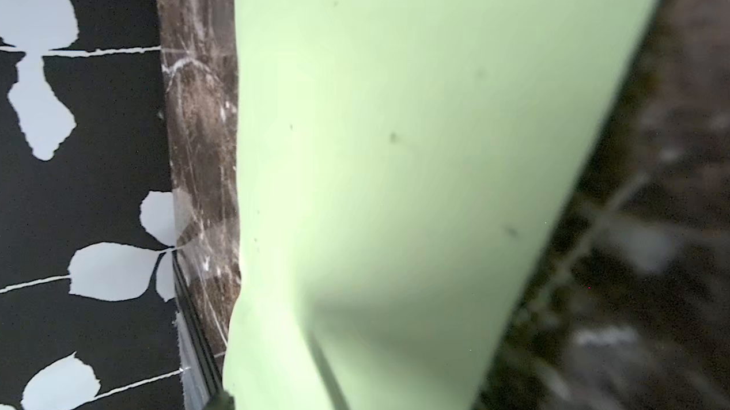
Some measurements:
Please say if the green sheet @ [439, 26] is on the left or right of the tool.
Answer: right
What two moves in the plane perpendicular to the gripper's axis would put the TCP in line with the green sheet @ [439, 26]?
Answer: 2.2 centimetres right and 8.0 centimetres up
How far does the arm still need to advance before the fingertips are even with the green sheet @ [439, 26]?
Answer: 0.9 centimetres
